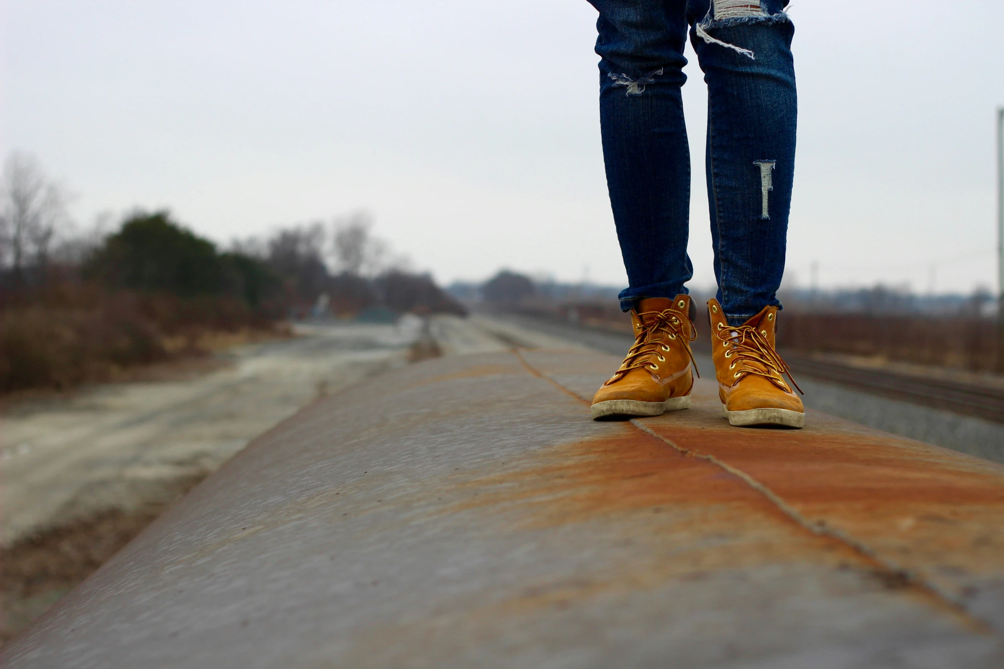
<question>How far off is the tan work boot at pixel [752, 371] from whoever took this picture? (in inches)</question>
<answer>roughly 56.2 inches</answer>
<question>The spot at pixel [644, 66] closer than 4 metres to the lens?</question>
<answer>yes</answer>
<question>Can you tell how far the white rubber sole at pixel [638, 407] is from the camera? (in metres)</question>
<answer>roughly 1.370 metres</answer>
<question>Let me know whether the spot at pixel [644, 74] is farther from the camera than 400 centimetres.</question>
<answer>no</answer>
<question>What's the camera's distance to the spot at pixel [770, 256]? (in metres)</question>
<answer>roughly 1.492 metres</answer>
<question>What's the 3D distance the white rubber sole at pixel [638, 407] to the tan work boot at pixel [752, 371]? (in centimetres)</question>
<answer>roughly 18.1 centimetres</answer>
